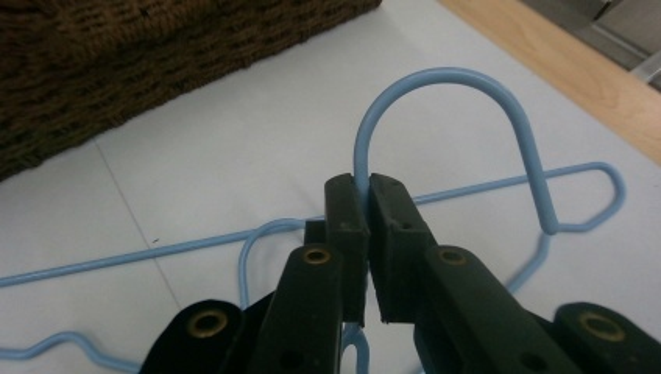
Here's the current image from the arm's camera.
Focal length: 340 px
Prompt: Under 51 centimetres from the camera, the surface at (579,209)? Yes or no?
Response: Yes

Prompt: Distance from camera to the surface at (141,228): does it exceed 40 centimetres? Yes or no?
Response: No

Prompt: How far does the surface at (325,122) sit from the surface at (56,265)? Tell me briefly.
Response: Around 17.9 centimetres, point to point.

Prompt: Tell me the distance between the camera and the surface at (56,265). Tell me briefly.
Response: Approximately 18.5 centimetres.

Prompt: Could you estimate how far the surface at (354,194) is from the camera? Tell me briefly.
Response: Looks like 10.0 centimetres.

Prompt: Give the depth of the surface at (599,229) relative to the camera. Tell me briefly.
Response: Close to 20.6 centimetres.

